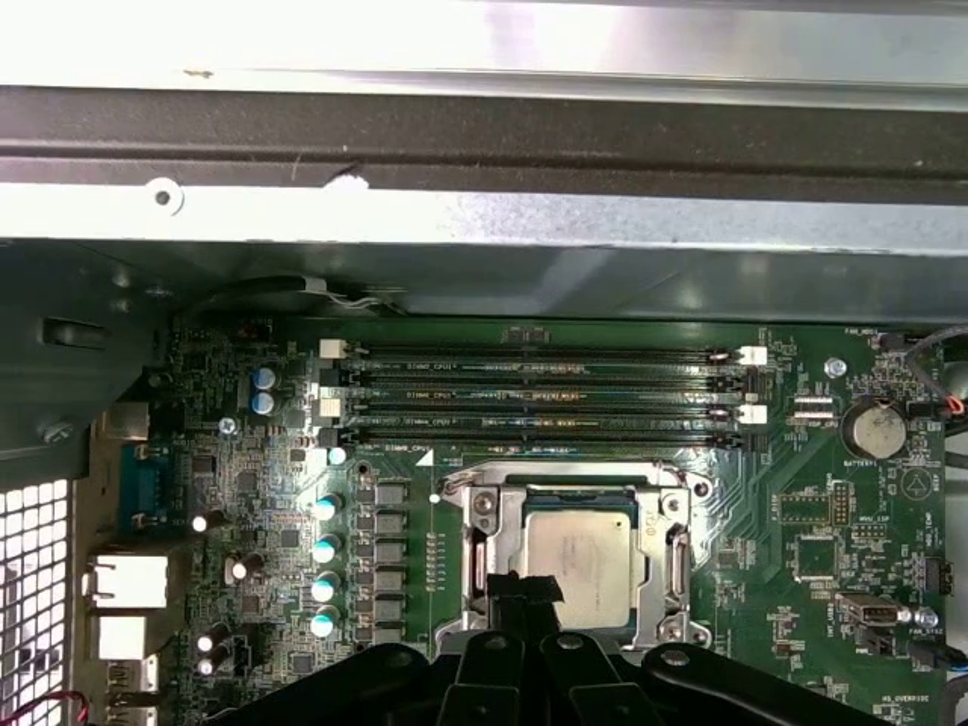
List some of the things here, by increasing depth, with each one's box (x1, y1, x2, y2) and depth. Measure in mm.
1. cylindrical capacitor: [191, 510, 227, 534], 207 mm
2. cylindrical capacitor: [198, 644, 230, 676], 209 mm
3. cylindrical capacitor: [231, 554, 265, 581], 209 mm
4. cylindrical capacitor: [310, 605, 340, 638], 211 mm
5. cylindrical capacitor: [310, 572, 342, 603], 211 mm
6. cylindrical capacitor: [312, 534, 342, 564], 211 mm
7. cylindrical capacitor: [197, 622, 231, 653], 211 mm
8. cylindrical capacitor: [313, 493, 343, 522], 212 mm
9. cylindrical capacitor: [251, 392, 275, 416], 212 mm
10. cylindrical capacitor: [327, 446, 348, 466], 213 mm
11. cylindrical capacitor: [253, 366, 278, 390], 213 mm
12. metal CPU socket bracket: [437, 461, 712, 650], 215 mm
13. black memory slot: [358, 343, 732, 365], 221 mm
14. black memory slot: [351, 371, 743, 393], 222 mm
15. green motherboard: [121, 316, 950, 724], 225 mm

